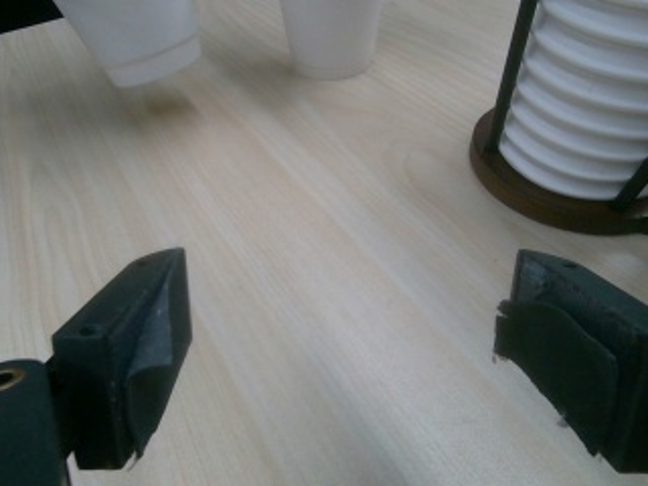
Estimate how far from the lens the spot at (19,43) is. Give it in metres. 0.386 m
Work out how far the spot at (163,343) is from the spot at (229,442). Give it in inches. 3.6 in
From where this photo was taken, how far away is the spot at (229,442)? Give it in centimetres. 15.4 cm
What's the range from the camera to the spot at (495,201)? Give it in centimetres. 23.1 cm
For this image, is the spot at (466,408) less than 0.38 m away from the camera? yes
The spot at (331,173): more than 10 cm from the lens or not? yes
